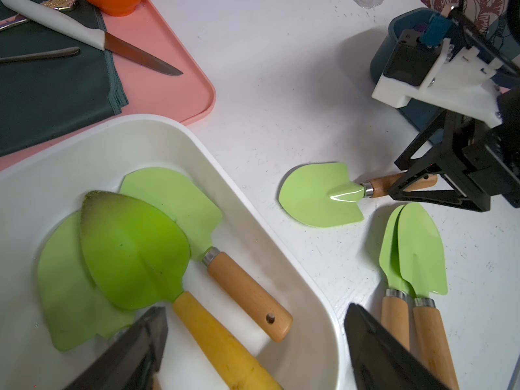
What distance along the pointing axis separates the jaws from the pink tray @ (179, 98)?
Around 226 mm to go.
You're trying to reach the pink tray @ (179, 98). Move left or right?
That's left.
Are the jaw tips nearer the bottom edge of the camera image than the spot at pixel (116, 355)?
No.
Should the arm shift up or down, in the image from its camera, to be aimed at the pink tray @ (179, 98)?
Needs to go up.
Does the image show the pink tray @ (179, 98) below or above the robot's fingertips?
In the image, the pink tray @ (179, 98) is above the robot's fingertips.
